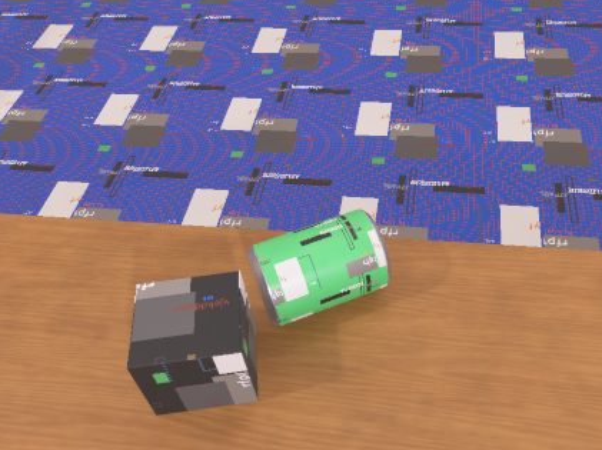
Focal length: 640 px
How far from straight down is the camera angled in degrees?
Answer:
43
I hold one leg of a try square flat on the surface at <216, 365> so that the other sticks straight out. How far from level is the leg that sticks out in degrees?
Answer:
0
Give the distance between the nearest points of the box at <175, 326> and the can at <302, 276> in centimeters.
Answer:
1.3
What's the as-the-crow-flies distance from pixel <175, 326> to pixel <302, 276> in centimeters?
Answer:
10.8
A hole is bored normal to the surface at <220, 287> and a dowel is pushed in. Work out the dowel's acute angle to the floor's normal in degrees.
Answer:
0
